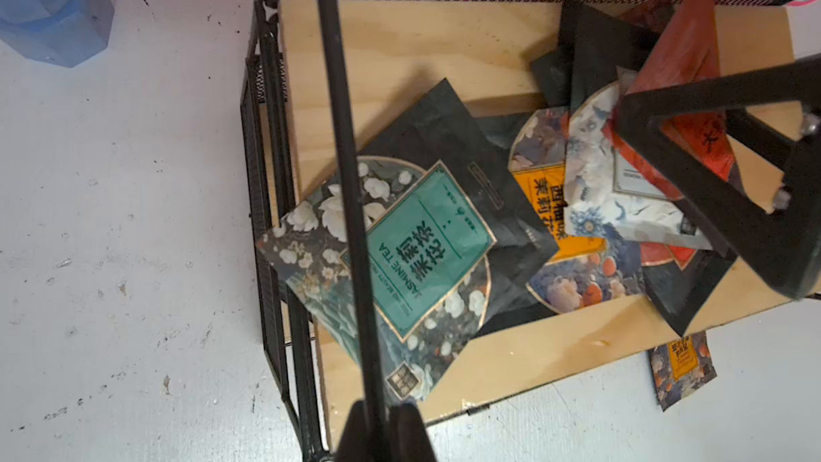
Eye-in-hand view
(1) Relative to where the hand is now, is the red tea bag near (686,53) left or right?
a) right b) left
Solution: a) right
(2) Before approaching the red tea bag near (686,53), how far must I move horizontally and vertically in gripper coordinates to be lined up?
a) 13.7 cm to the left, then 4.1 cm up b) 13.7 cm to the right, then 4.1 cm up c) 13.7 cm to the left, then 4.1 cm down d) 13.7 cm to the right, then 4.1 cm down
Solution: b) 13.7 cm to the right, then 4.1 cm up
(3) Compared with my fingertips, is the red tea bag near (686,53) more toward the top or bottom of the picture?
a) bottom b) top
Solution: b) top
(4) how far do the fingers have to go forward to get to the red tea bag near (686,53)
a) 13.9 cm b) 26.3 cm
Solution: a) 13.9 cm
